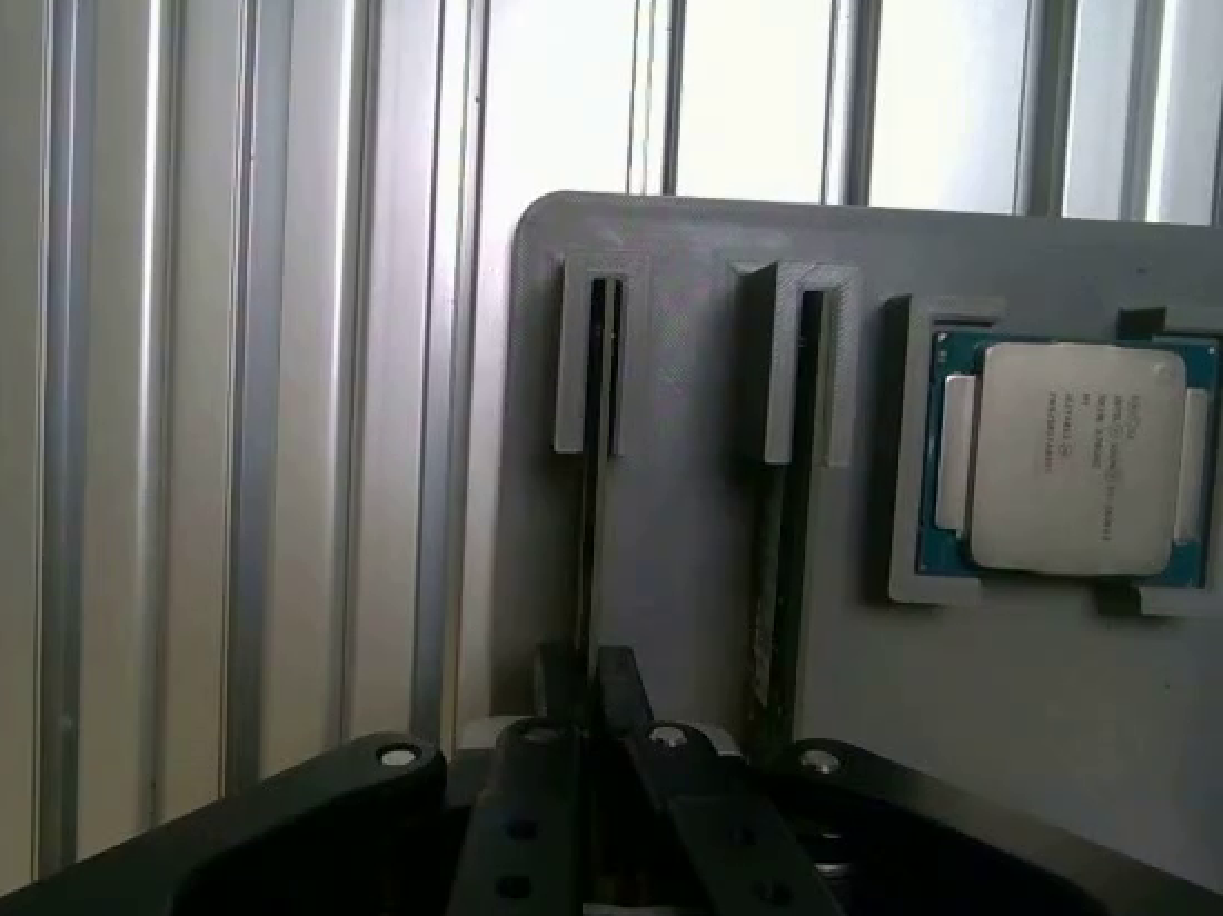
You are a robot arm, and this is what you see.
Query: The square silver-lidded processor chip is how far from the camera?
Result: Estimated at 0.159m.
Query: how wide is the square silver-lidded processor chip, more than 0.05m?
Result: No
